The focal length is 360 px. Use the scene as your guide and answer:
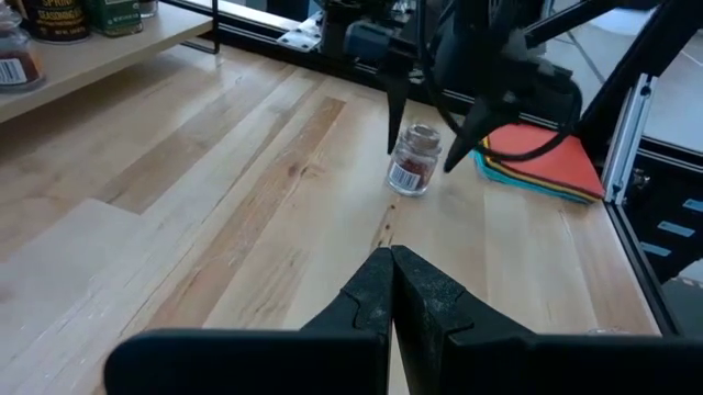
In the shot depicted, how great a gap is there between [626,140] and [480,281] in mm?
278

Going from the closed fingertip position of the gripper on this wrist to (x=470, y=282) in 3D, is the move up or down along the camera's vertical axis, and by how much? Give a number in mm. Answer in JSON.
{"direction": "down", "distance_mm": 45}

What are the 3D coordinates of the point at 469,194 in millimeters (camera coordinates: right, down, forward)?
(118, -6, 362)

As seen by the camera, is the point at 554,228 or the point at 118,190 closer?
the point at 118,190

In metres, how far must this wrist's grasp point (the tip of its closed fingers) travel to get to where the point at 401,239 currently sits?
0.191

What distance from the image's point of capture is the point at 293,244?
27.2 centimetres

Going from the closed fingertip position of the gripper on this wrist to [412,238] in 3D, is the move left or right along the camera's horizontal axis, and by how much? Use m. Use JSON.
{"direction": "right", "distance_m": 0.039}

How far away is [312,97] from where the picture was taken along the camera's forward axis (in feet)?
1.478

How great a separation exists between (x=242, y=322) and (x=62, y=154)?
22.1 cm

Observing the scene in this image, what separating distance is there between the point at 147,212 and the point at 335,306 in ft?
0.826

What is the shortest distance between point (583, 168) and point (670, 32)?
16.3 centimetres

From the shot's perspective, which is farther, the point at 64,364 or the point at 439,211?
the point at 439,211

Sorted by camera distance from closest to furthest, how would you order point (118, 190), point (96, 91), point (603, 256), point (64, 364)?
point (64, 364)
point (118, 190)
point (603, 256)
point (96, 91)

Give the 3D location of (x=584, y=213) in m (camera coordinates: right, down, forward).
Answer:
(0.246, 0.014, 0.375)

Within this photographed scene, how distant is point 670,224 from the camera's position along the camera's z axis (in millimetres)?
486

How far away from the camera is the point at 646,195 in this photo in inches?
18.76

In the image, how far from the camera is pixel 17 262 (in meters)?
0.219

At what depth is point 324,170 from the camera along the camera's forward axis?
1.135ft

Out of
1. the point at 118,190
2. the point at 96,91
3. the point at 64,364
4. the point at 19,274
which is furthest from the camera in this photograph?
the point at 96,91

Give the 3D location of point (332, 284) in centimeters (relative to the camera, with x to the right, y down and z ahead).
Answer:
(-1.5, 6.0, 25.2)

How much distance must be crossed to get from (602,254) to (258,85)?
420mm

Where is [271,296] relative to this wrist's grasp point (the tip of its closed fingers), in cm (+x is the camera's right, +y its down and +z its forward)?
(-6.5, 4.5, 12.7)

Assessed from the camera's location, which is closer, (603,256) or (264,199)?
(264,199)

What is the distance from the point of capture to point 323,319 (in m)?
0.063

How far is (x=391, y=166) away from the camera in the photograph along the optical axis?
0.338 m

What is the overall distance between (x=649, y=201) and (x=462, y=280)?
380 millimetres

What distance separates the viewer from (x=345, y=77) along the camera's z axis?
1.648 feet
